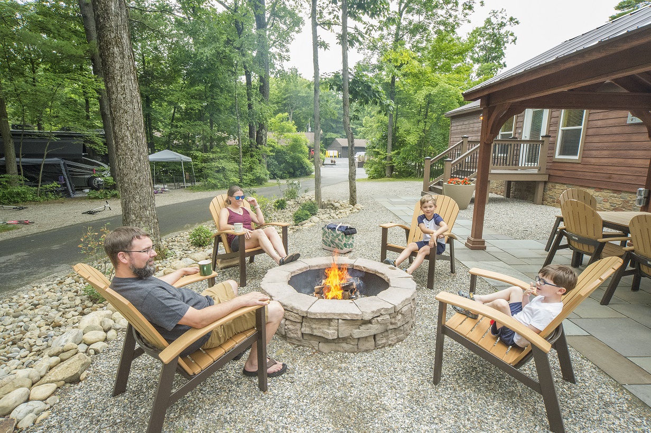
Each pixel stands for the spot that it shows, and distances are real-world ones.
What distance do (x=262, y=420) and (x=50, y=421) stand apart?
1.21m

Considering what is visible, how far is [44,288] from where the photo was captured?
3.75 metres

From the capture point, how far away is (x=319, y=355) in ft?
7.93

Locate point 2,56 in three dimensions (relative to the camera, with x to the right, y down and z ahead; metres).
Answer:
(-9.46, -4.69, 9.23)

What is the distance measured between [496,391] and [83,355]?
2875 millimetres

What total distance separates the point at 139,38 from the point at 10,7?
207 inches

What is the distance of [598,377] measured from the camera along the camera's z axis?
2.12 meters

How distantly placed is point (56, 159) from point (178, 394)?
1360 cm

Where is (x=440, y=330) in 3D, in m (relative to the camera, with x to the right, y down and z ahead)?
(0.78, 0.77, 2.12)

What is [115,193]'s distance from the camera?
11.4m

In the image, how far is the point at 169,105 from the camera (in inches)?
613

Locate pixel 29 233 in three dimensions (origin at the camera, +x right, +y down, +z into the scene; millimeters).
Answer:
(-6066, 342, 6453)

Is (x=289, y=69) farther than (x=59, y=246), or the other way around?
(x=289, y=69)

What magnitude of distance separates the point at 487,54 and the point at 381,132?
13.5 m

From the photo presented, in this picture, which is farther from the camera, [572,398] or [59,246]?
[59,246]

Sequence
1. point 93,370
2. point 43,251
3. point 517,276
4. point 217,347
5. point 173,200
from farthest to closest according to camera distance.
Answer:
point 173,200
point 43,251
point 517,276
point 93,370
point 217,347

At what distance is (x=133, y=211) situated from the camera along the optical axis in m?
4.21

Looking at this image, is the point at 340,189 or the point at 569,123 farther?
the point at 340,189

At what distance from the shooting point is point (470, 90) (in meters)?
4.86

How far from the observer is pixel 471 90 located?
16.0 ft

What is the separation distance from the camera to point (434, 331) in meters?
2.73

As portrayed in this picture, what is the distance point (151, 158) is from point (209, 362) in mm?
13260

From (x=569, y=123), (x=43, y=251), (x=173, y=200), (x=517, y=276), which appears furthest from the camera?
(x=173, y=200)
